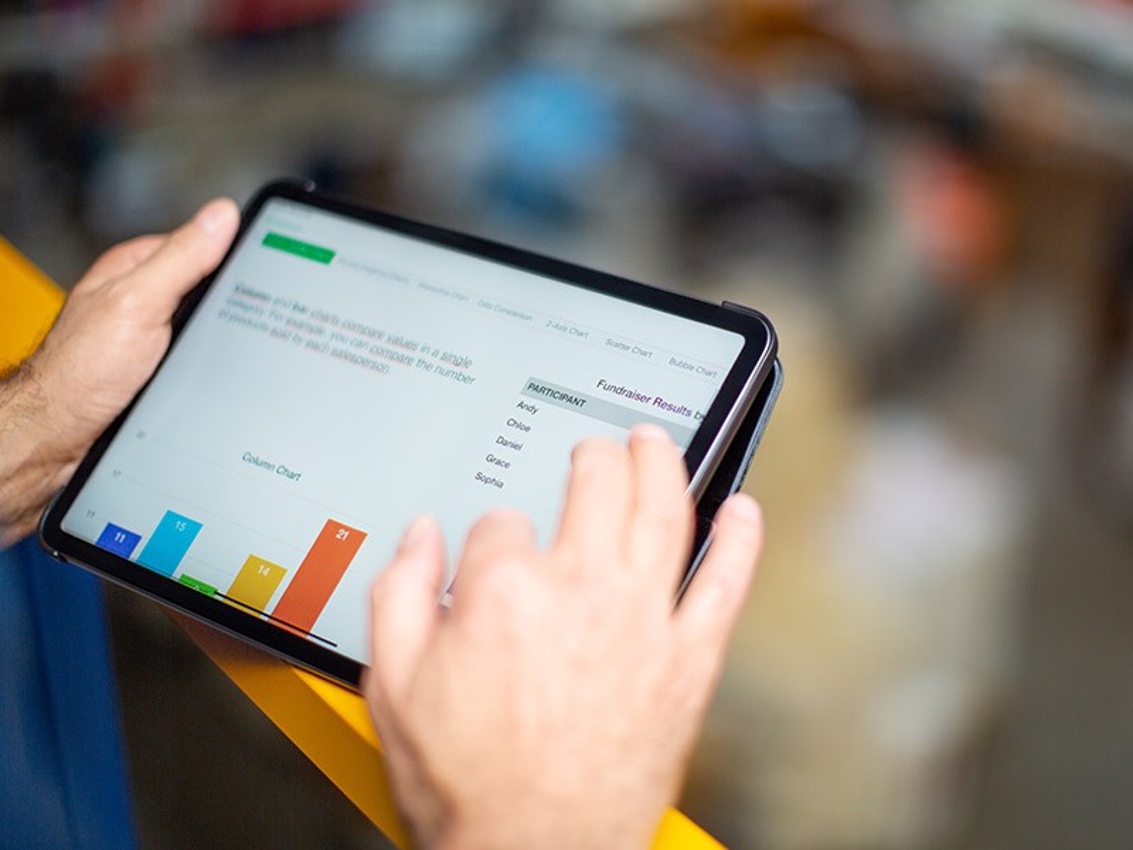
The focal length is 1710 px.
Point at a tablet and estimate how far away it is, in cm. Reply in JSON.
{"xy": [381, 415], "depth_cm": 68.5}
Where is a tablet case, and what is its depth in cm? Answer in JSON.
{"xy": [734, 463], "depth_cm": 64.7}
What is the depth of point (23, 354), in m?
0.77
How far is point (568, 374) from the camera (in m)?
0.67
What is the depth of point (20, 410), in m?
0.74
